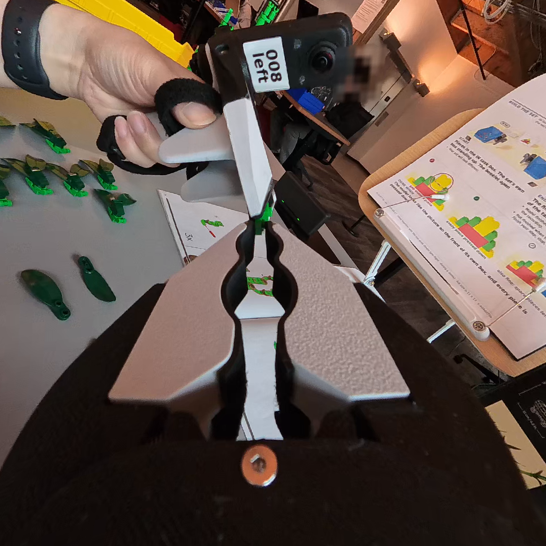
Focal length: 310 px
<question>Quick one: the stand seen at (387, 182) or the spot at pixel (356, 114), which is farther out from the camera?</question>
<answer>spot at pixel (356, 114)</answer>
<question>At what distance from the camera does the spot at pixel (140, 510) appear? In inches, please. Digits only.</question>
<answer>1.9</answer>
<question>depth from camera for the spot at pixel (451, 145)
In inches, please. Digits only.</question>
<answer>17.8</answer>
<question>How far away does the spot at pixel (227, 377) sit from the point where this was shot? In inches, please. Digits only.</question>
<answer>2.8</answer>
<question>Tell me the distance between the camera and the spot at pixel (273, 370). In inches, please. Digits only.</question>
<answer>12.2</answer>
